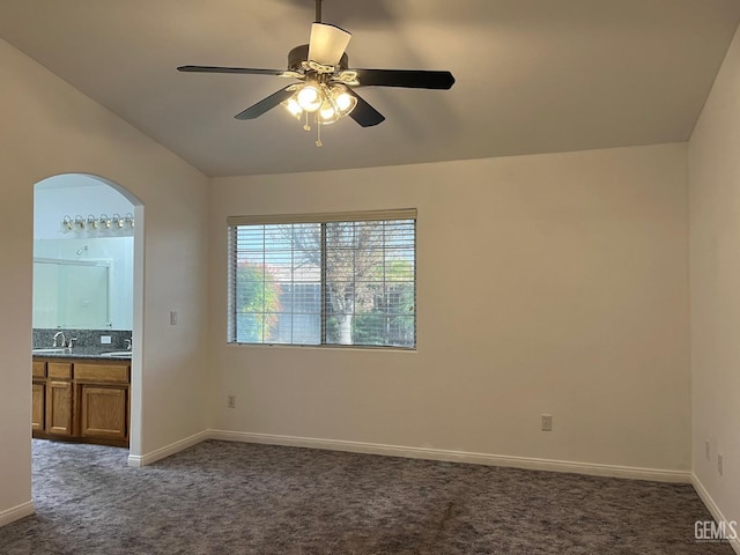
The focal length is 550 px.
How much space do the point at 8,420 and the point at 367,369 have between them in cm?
244

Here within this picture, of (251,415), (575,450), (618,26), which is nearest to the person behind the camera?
(618,26)

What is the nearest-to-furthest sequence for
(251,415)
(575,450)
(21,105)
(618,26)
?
1. (618,26)
2. (21,105)
3. (575,450)
4. (251,415)

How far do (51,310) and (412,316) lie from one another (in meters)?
3.75

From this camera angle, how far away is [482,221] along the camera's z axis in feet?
13.8

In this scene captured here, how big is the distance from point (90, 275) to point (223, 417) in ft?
6.78

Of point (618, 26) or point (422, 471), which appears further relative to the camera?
point (422, 471)

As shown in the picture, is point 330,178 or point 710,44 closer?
point 710,44

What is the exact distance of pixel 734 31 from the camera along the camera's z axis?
8.76 feet

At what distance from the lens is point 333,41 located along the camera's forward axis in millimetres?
2166

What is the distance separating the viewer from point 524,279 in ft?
13.4

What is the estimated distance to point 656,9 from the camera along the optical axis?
2568 millimetres

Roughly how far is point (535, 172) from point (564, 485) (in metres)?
2.20

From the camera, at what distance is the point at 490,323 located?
4.17 meters

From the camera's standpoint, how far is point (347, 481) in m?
3.80

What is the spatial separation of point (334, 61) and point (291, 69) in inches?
9.2

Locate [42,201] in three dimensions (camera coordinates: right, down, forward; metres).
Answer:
(-3.39, -0.78, 5.73)

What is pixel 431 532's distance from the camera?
3.01 metres

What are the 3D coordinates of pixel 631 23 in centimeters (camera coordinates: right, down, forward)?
(126, -122, 267)

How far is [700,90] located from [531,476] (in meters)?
2.69

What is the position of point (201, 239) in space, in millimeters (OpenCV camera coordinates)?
(-1480, -331, 4875)

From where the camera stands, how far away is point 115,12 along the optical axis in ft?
9.41
